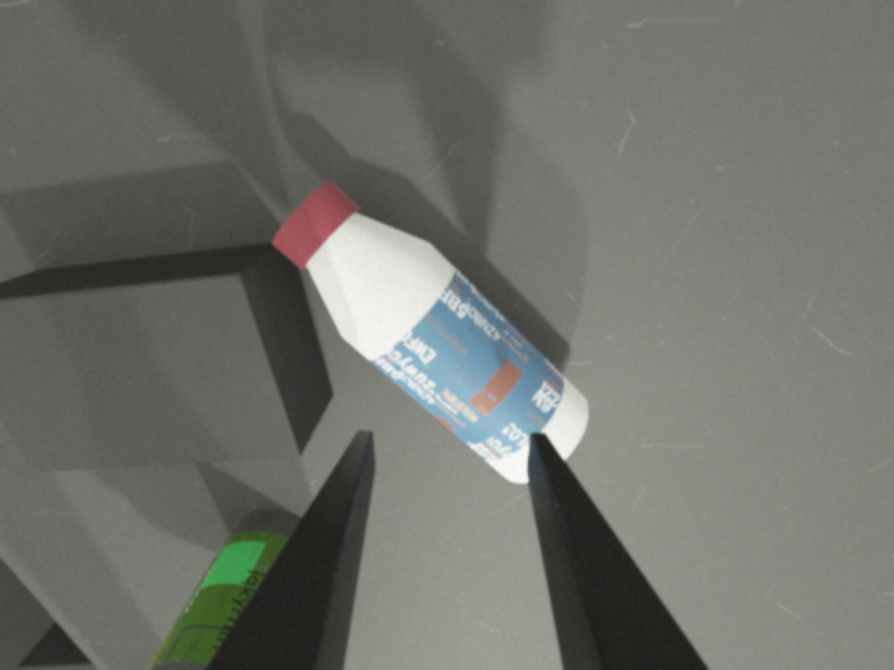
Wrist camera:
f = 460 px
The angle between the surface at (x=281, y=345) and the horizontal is 90°.
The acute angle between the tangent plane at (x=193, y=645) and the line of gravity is 0°.
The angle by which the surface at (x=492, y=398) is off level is 16°.
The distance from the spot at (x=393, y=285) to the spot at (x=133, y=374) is 104 millimetres.
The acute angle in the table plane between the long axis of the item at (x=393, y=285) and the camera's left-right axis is 45°.
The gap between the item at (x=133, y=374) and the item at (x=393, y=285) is 7 millimetres.
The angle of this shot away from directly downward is 26°.
